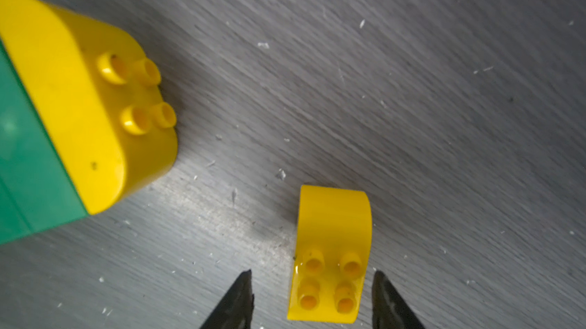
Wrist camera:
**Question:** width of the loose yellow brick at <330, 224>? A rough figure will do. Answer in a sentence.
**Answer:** Measured across, the loose yellow brick at <330, 224> comes to 0.03 m.

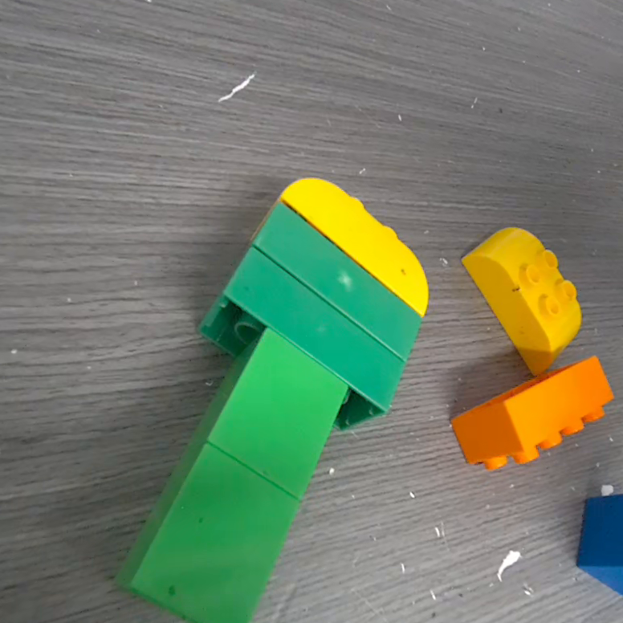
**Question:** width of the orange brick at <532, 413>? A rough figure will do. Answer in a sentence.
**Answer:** Measured across, the orange brick at <532, 413> comes to 0.03 m.

